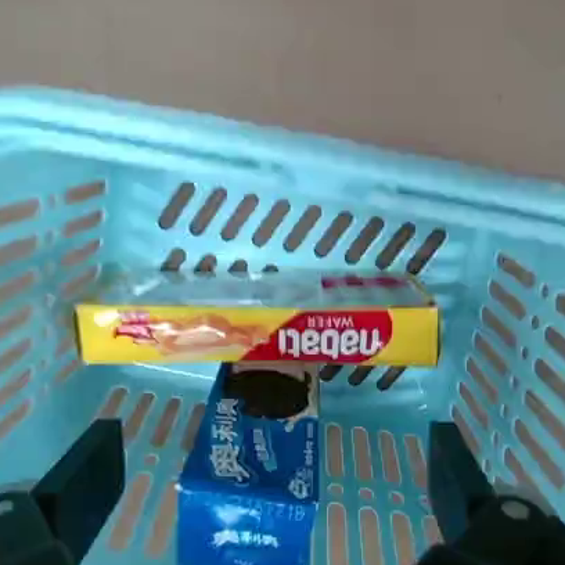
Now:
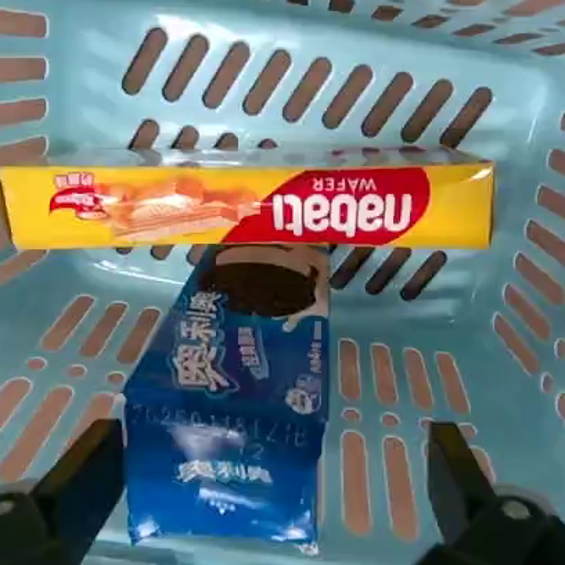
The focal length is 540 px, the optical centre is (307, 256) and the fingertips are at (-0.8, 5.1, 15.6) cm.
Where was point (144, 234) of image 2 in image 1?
[184, 355]
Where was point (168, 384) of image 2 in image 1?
[208, 476]
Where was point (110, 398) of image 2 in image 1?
[147, 476]
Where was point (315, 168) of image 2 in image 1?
[308, 308]
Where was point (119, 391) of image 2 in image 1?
[155, 470]
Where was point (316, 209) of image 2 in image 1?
[310, 340]
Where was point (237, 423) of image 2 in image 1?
[256, 504]
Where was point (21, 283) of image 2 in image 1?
[74, 380]
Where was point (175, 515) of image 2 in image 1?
out of view
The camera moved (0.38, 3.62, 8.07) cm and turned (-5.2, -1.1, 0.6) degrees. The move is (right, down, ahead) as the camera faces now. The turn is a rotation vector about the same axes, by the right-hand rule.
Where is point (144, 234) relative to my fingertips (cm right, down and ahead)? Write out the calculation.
In image 1: (184, 355)
Lens distortion: small
Corrected for the turn = (184, 355) rotated by (5.2, 1.1, -0.6) degrees = (197, 306)
Disparity in y = 306 − 234 = 72 px
Pixels from centre = 306 − 256 = 50 px
Depth = (focal length × move down − pixels from centre × move ahead) / disparity = (540 × 3.62 − 50 × 8.07) / 72 = (1954.8 − 403.5) / 72 = 1551.3 / 72 = 21.5 cm
Right of the camera = (x − centre x) × depth / focal length = (144 − 307) × 21.5 / 540 = -6.5 cm
Down from the camera = (y − centre y) × depth / focal length = (234 − 256) × 21.5 / 540 = -0.9 cm
From the fingertips = (right, down, depth) − fingertips = (-6.5, -0.9, 21.5) − (-0.8, 5.1, 15.6) = (-5.7, -6.0, 5.9) cm
Between the fingers? no
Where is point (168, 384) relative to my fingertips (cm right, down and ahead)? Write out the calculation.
In image 1: (208, 476)
Lens distortion: small
Corrected for the turn = (208, 476) rotated by (5.2, 1.1, -0.6) degrees = (224, 421)
Disparity in x = 224 − 168 = 56 px
Pixels from centre = 224 − 307 = -83 px
Depth = (focal length × move right − pixels from centre × move ahead) / disparity = (540 × 0.38 − (-83) × 8.07) / 56 = (205.2 − (-669.81)) / 56 = 875.01 / 56 = 15.6 cm
Right of the camera = (x − centre x) × depth / focal length = (168 − 307) × 15.6 / 540 = -4.0 cm
Down from the camera = (y − centre y) × depth / focal length = (384 − 256) × 15.6 / 540 = 3.7 cm
From the fingertips = (right, down, depth) − fingertips = (-4.0, 3.7, 15.6) − (-0.8, 5.1, 15.6) = (-3.2, -1.4, 0.0) cm
Between the fingers? maybe
